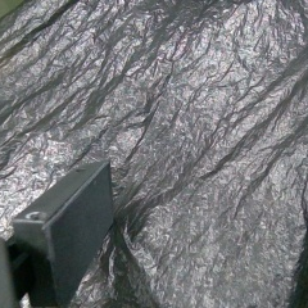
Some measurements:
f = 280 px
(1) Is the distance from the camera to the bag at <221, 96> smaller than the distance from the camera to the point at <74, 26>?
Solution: yes
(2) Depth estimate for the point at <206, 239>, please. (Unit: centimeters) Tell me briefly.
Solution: The distance between the lens and the point at <206, 239> is 10.1cm.
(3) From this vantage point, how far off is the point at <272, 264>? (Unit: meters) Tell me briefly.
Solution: The point at <272, 264> sits 0.093m from the camera.
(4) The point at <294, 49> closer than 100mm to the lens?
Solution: no
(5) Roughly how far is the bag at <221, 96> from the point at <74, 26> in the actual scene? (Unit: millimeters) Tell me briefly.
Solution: The distance separating the bag at <221, 96> and the point at <74, 26> is roughly 88mm.
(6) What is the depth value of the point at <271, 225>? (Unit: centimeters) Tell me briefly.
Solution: The distance between the lens and the point at <271, 225> is 9.8cm.
